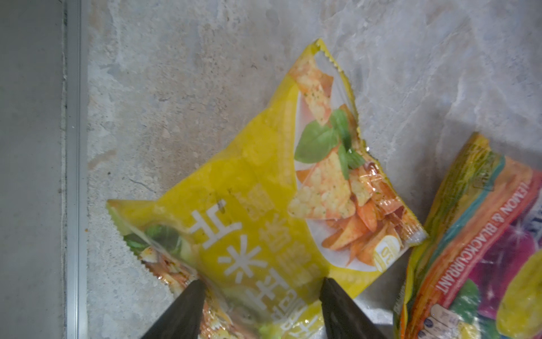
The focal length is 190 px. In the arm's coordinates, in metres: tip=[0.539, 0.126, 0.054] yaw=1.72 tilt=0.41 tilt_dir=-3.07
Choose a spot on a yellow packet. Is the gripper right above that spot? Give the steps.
Yellow packet: at (249, 187)
Going straight down, the gripper lands at: (263, 285)
Offset right in the picture ≈ -0.006 m
Offset up in the picture ≈ 0.048 m
Picture right, in the arm's axes = (cos(yaw), sin(yaw)) = (cos(1.72), sin(1.72)) = (-0.149, 0.989)
Picture up, in the arm's axes = (-sin(yaw), cos(yaw)) = (-0.989, -0.149)
Move = offset right × picture right + offset up × picture up = -0.006 × (-0.149, 0.989) + 0.048 × (-0.989, -0.149) = (-0.047, -0.013) m
New position = tip + move = (0.539, 0.126) + (-0.047, -0.013) = (0.492, 0.113) m
Length of the move = √((-0.047)² + (-0.013)²) = 0.049 m
Lined up (within 0.02 m)? 0.049 ≥ 0.02, so no
